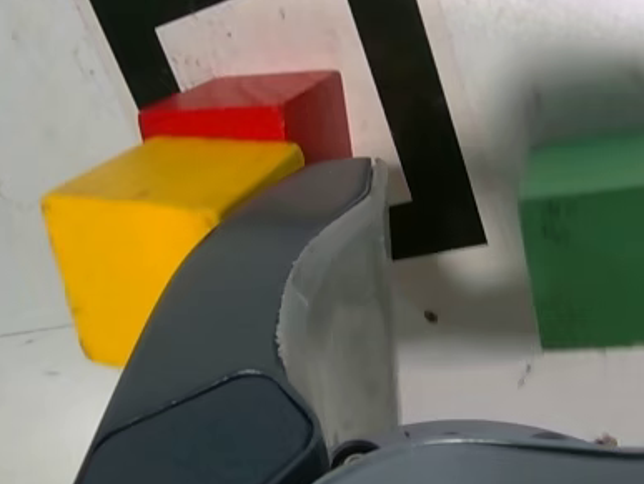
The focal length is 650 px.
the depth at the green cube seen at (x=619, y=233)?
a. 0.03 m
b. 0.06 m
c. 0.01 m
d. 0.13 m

d.

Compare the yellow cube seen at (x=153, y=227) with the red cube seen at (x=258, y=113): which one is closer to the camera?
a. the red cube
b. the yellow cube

b.

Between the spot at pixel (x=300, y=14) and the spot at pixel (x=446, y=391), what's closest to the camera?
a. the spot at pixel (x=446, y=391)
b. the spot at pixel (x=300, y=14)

b.

